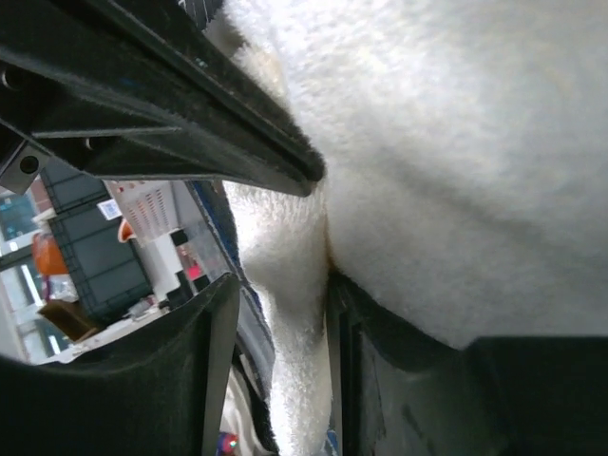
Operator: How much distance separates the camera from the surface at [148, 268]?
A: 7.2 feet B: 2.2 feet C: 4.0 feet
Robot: A
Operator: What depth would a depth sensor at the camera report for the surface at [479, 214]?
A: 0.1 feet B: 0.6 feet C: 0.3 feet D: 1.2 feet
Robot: C
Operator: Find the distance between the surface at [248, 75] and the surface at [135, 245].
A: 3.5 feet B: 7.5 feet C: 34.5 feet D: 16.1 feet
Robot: B
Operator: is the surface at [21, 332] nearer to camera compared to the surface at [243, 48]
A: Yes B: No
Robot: B
